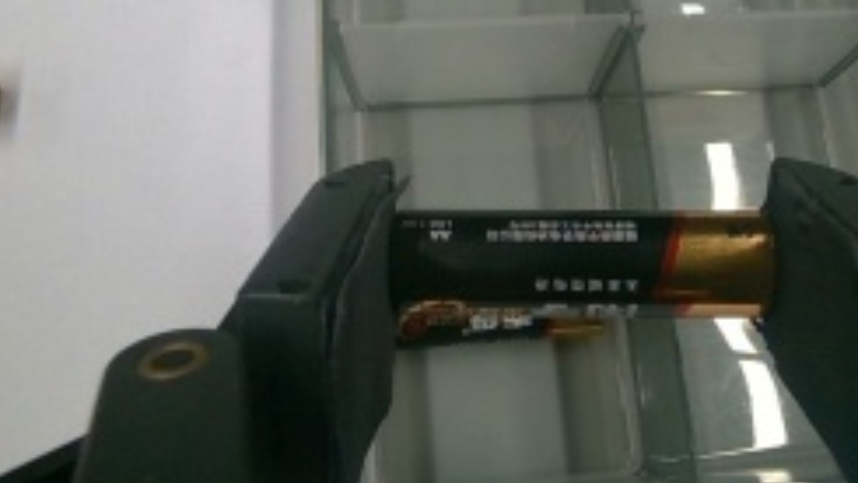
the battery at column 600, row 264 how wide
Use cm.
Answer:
approximately 1.1 centimetres
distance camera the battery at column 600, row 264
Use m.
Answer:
approximately 0.084 metres
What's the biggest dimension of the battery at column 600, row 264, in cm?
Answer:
approximately 4.2 centimetres
